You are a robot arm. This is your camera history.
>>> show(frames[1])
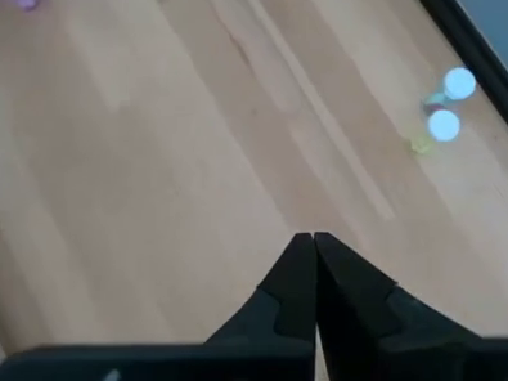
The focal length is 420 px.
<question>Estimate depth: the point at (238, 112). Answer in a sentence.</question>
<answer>That's 16.3 inches.</answer>
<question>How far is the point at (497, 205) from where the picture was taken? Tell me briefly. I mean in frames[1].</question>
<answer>Approximately 15.3 inches.</answer>
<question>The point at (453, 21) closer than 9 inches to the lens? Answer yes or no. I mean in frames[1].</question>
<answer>No.</answer>
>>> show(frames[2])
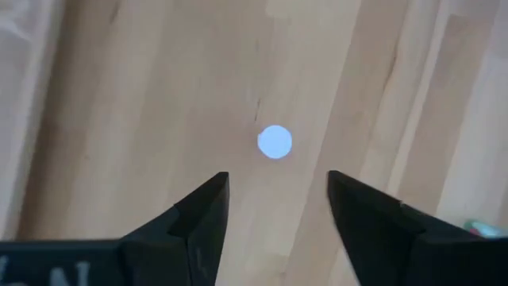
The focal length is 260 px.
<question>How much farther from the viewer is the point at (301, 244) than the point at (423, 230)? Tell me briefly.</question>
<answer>8.3 inches behind.</answer>
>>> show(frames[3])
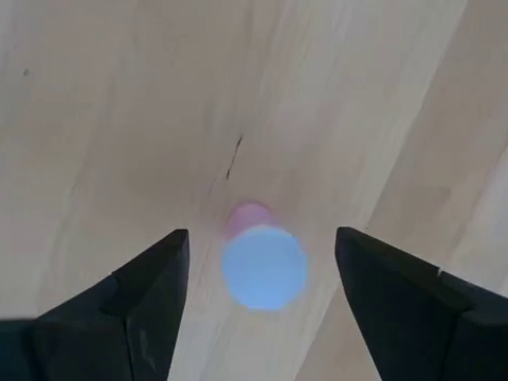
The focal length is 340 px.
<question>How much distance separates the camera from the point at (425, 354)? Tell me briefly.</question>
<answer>Estimated at 2.7 inches.</answer>
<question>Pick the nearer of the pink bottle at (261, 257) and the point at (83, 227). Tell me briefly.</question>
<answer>The pink bottle at (261, 257).</answer>
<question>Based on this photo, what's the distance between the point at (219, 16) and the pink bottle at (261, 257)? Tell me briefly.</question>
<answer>Just about 4.4 inches.</answer>
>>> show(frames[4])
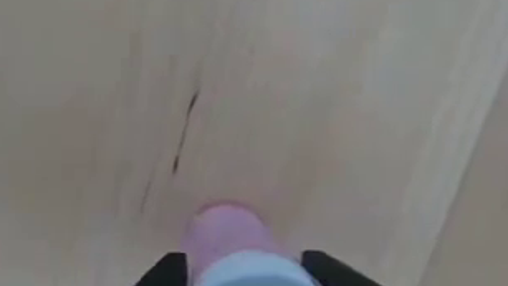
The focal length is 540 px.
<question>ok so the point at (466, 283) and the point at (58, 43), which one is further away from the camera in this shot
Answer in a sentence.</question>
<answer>My answer is the point at (466, 283).</answer>
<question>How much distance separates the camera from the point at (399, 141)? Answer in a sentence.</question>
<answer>The point at (399, 141) sits about 5.7 inches away.</answer>
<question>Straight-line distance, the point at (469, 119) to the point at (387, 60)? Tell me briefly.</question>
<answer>Approximately 1.1 inches.</answer>
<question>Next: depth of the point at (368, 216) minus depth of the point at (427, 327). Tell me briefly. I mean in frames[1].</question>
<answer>13.1 inches farther.</answer>
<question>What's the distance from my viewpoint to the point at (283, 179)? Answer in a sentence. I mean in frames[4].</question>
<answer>The point at (283, 179) sits about 5.6 inches away.</answer>
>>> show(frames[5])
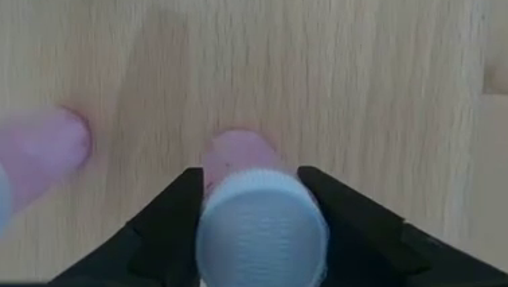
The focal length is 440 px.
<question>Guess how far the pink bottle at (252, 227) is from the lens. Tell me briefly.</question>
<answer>3.2 inches.</answer>
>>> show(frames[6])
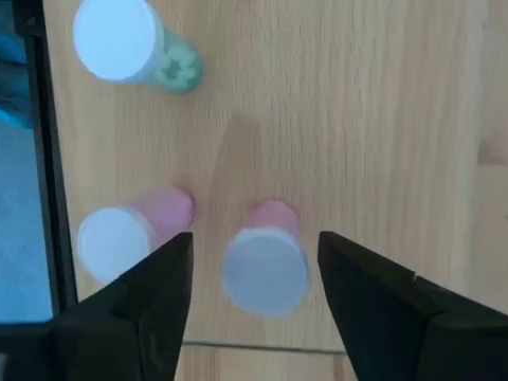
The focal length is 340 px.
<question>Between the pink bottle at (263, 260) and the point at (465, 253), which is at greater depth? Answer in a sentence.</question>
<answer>My answer is the point at (465, 253).</answer>
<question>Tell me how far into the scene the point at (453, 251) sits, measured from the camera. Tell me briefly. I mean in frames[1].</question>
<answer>Close to 15.1 inches.</answer>
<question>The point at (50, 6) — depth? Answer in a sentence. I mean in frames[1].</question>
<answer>It's 17.4 inches away.</answer>
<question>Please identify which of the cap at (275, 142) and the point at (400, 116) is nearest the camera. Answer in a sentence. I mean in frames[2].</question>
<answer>The cap at (275, 142) is closer to the camera.</answer>
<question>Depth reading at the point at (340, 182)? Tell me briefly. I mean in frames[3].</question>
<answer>6.7 inches.</answer>
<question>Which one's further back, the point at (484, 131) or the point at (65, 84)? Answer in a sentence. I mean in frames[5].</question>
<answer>The point at (484, 131) is further away.</answer>
